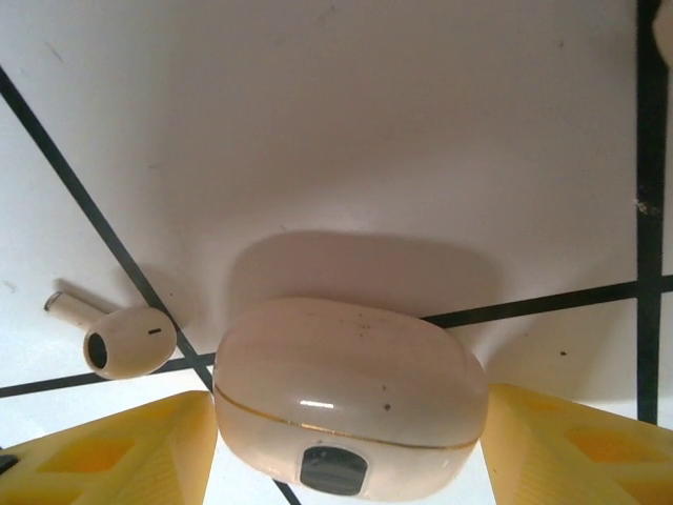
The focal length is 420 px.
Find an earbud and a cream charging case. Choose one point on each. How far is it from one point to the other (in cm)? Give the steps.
Earbud: at (129, 342), depth ≈ 8.6 cm
Cream charging case: at (347, 400), depth ≈ 7.1 cm
Gap in the image plane ≈ 4.6 cm
Depth gap = 8.6 - 7.1 = 1.5 cm
Distance = √(gap in the image plane² + depth gap²) = √(4.6² + 1.5²) = 4.8 cm
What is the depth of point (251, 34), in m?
0.062
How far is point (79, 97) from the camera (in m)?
0.072
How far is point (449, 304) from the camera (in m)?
0.083
